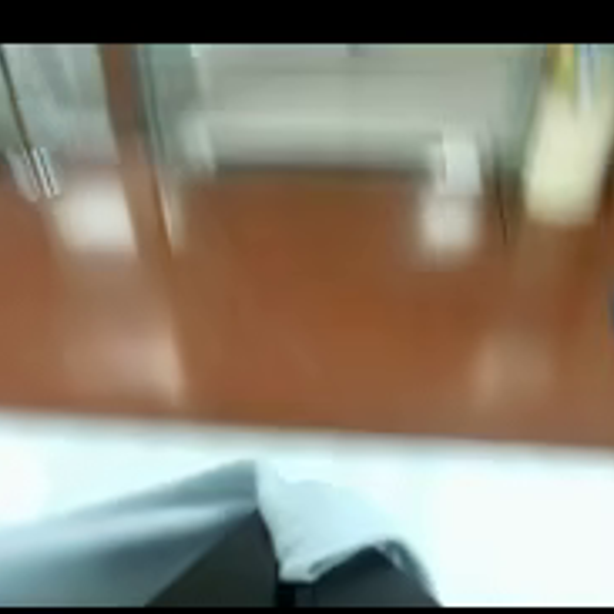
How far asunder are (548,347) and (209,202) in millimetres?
607

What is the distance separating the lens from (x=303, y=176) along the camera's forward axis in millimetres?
1388

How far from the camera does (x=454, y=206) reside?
132.1cm

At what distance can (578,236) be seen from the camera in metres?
1.255

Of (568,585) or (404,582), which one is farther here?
(568,585)

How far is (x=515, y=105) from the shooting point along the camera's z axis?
4.764 feet

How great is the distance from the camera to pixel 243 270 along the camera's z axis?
3.851ft

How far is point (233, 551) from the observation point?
151mm

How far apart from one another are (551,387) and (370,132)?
67.3 cm

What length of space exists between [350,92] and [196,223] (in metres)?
0.403

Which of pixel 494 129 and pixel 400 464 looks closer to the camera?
pixel 400 464

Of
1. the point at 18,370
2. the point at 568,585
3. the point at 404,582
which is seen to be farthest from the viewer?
the point at 18,370

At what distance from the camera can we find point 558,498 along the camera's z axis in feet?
2.768

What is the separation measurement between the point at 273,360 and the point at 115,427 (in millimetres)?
224

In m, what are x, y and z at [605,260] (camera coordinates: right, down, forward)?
(0.457, -0.071, 1.205)

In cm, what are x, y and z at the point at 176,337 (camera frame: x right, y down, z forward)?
(-18.0, 4.1, 105.1)

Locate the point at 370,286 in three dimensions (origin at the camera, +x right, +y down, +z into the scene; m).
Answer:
(0.094, -0.029, 1.145)

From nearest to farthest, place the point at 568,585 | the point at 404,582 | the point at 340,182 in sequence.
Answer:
the point at 404,582 < the point at 568,585 < the point at 340,182

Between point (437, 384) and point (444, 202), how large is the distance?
0.441 m

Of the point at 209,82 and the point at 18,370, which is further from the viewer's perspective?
the point at 209,82

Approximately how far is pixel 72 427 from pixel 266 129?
2.492 feet

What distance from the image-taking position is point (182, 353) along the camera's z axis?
102.5 centimetres

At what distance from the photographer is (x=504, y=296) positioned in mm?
1132
